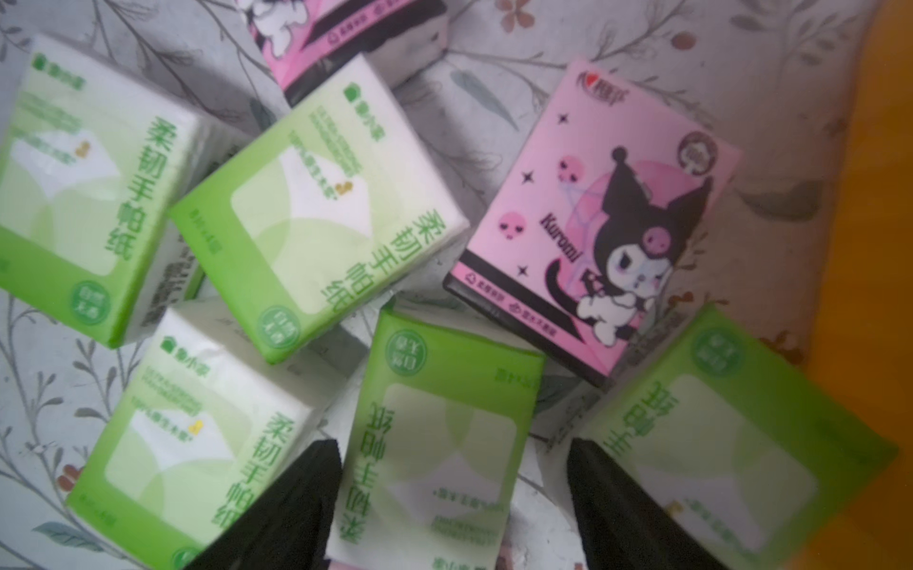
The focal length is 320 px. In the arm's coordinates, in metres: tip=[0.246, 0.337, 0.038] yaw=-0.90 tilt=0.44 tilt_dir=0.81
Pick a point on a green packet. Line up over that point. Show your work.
Green packet: pixel (214, 412)
Where the gripper would land: (454, 462)
Gap right in the picture ≈ -0.070 m
Gap up in the picture ≈ 0.013 m
Picture right, in the arm's axes = (cos(yaw), sin(yaw)) = (cos(-0.90), sin(-0.90)) = (0.622, -0.783)
Picture up, in the arm's axes = (-sin(yaw), cos(yaw)) = (0.783, 0.622)
Move = gap right × picture right + gap up × picture up = -0.070 × (0.622, -0.783) + 0.013 × (0.783, 0.622) = (-0.033, 0.063) m
Goal = tip + move = (0.246, 0.337) + (-0.033, 0.063) = (0.213, 0.400) m
Length of the move = √((-0.033)² + 0.063²) = 0.071 m
Already lined up (within 0.02 m)? 0.071 ≥ 0.02, so no
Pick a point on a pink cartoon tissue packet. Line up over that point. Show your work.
Pink cartoon tissue packet: pixel (619, 175)
Where the gripper would land: (454, 462)
Gap right in the picture ≈ 0.045 m
Gap up in the picture ≈ 0.077 m
Picture right, in the arm's axes = (cos(yaw), sin(yaw)) = (cos(-0.90), sin(-0.90)) = (0.622, -0.783)
Picture up, in the arm's axes = (-sin(yaw), cos(yaw)) = (0.783, 0.622)
Move = gap right × picture right + gap up × picture up = 0.045 × (0.622, -0.783) + 0.077 × (0.783, 0.622) = (0.088, 0.013) m
Goal = tip + move = (0.246, 0.337) + (0.088, 0.013) = (0.334, 0.350) m
Length of the move = √(0.088² + 0.013²) = 0.089 m
Already lined up (within 0.02 m)? 0.089 ≥ 0.02, so no
